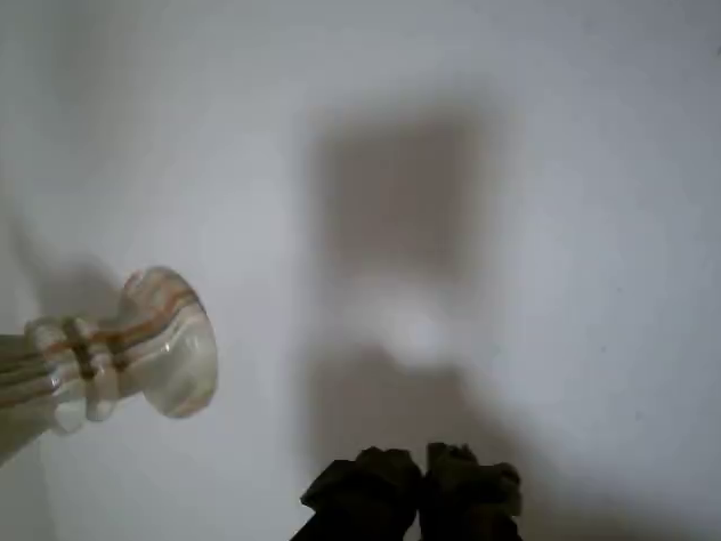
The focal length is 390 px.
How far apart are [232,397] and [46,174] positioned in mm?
208

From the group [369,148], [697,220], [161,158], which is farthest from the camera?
[161,158]

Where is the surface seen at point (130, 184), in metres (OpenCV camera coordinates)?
(-0.123, -0.046, 0.208)

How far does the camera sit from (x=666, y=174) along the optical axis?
94mm

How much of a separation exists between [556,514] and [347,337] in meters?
0.084

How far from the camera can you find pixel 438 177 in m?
0.120

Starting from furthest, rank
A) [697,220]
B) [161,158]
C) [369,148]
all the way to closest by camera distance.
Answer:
[161,158] → [369,148] → [697,220]

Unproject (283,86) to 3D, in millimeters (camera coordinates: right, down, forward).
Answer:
(-28, -65, 144)

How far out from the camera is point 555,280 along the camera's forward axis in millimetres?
109

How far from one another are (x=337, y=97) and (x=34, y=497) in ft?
1.493

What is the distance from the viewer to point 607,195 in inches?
3.95

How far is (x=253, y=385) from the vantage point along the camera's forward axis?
0.183 m

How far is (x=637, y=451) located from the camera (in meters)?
0.105

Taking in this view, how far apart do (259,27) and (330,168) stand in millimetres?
57

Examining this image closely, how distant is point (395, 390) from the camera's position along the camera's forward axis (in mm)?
141

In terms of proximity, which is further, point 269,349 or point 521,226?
point 269,349

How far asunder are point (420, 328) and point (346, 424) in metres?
0.056

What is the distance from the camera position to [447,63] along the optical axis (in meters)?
0.114

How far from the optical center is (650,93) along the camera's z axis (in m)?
0.093

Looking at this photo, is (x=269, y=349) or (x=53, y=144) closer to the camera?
(x=269, y=349)

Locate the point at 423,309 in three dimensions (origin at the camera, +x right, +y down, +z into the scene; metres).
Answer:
(0.021, 0.013, 0.130)

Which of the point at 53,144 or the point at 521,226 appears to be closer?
the point at 521,226

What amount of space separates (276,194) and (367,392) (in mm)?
84
